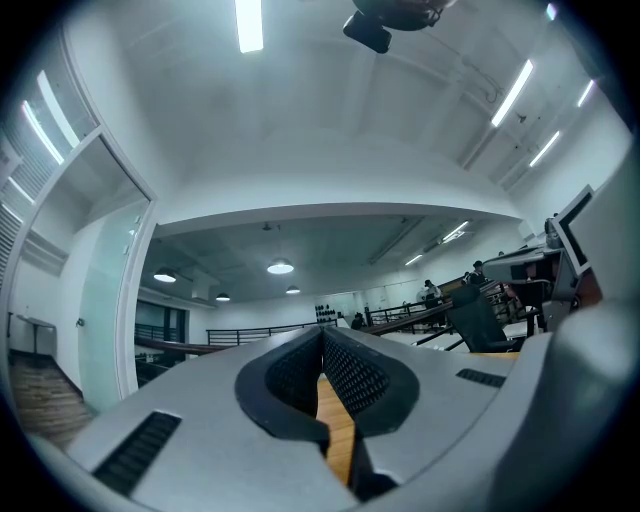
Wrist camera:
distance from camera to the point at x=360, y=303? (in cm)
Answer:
708.5
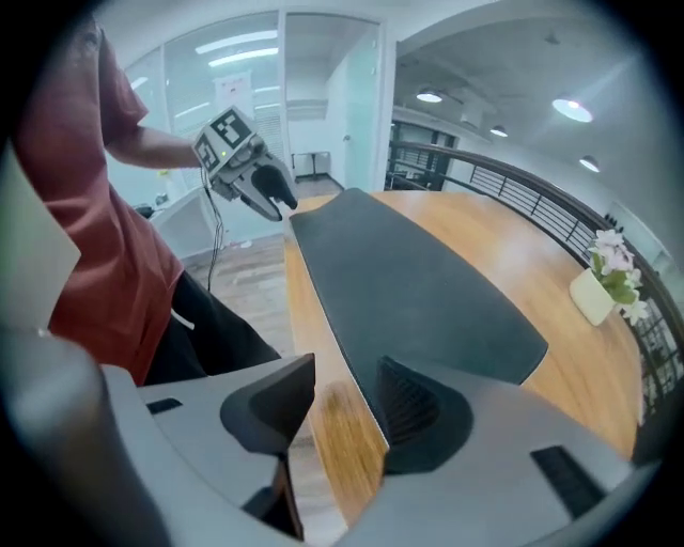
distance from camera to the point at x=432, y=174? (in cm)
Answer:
122.8
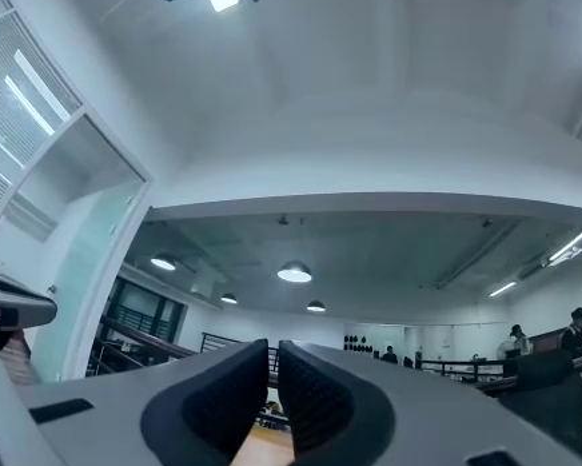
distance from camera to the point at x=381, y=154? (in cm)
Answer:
160.9
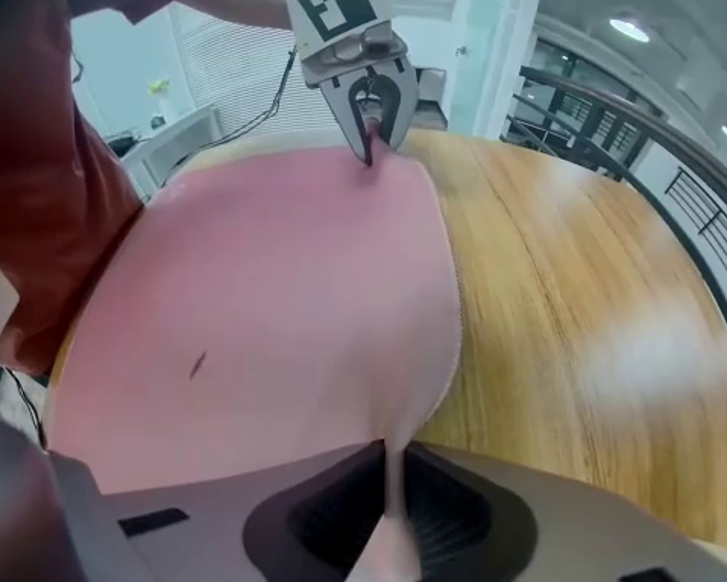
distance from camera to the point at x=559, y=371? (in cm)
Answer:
11.1
